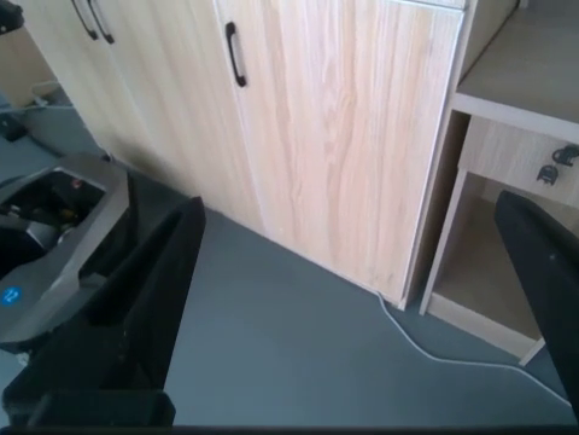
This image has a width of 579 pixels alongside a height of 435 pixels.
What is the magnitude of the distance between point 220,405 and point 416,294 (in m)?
0.553

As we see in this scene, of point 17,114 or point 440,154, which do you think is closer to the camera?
point 440,154

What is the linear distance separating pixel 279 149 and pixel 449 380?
0.672 m

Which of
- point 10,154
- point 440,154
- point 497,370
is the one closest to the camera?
point 440,154

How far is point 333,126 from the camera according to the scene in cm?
70.7

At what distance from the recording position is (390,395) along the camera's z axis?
2.967ft

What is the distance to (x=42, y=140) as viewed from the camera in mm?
1512

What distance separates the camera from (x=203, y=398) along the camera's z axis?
0.943m

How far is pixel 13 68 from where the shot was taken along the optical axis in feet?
5.092

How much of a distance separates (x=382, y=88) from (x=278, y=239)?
1.909 feet

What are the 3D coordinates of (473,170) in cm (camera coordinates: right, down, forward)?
(30.0, -7.4, 62.1)

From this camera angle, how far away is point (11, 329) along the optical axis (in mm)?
870

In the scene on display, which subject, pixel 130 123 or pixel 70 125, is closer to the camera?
pixel 130 123

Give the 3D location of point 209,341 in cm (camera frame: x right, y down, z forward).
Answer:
(-20.2, 32.1, 102.4)

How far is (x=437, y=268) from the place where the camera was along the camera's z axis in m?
0.843

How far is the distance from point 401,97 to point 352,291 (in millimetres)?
609

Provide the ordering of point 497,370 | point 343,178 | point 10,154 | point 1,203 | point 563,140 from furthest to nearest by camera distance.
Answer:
point 10,154, point 1,203, point 497,370, point 343,178, point 563,140

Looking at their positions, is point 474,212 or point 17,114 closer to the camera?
point 474,212

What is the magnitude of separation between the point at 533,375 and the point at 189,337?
85.4cm

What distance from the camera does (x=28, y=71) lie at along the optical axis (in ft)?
5.192

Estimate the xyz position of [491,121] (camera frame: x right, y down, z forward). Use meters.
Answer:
(0.290, -0.136, 0.547)

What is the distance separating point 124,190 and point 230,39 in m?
0.549

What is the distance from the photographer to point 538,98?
51.6 cm
